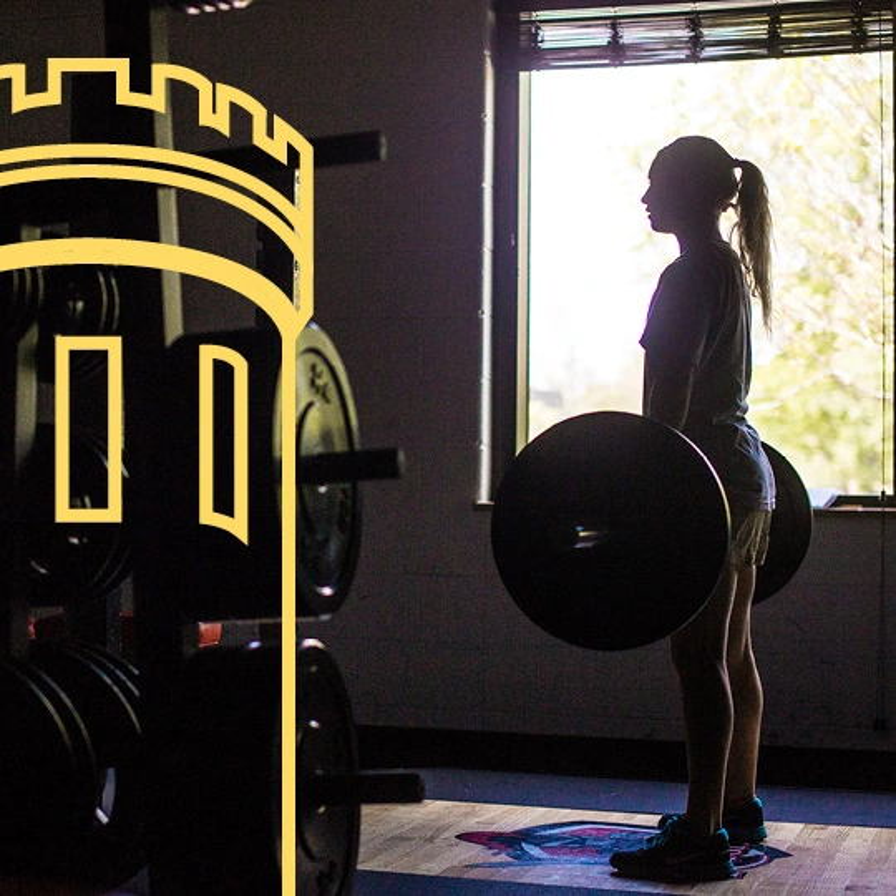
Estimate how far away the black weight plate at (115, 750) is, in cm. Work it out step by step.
Edge pixels: (61, 641), (118, 887)
True span ~ 39.8 cm
Span in the image = sqrt((118 - 61)**2 + (887 - 641)**2) = 253 px
Focal length ~ 2410 px
Distance = focal length * true span / span in the image = 2410 * 39.8 / 253 = 379.1 cm
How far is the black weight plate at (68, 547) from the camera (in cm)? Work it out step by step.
Edge pixels: (75, 427), (74, 603)
True span ~ 27.9 cm
Span in the image = sqrt((75 - 74)**2 + (603 - 427)**2) = 176 px
Distance = focal length * true span / span in the image = 2410 * 27.9 / 176 = 382.0 cm
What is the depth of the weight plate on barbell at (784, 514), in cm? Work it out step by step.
Edge pixels: (764, 441), (755, 604)
True span ~ 35.6 cm
Span in the image = sqrt((764 - 755)**2 + (604 - 441)**2) = 163 px
Distance = focal length * true span / span in the image = 2410 * 35.6 / 163 = 526.4 cm
